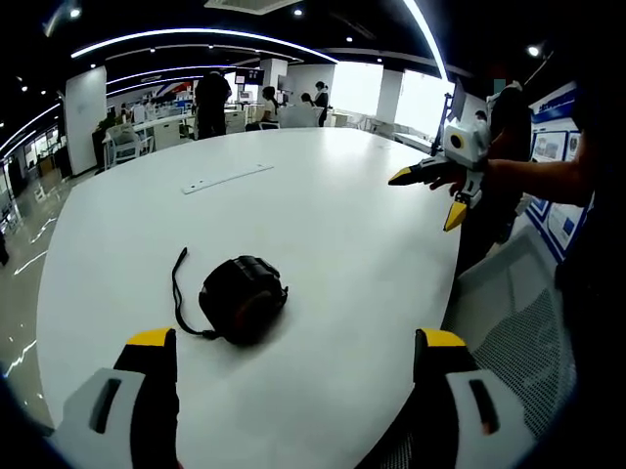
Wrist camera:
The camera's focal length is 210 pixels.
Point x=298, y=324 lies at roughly 228 mm from the camera.
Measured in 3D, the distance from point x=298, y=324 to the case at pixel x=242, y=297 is 92 mm.
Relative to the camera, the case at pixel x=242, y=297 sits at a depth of 168 mm.
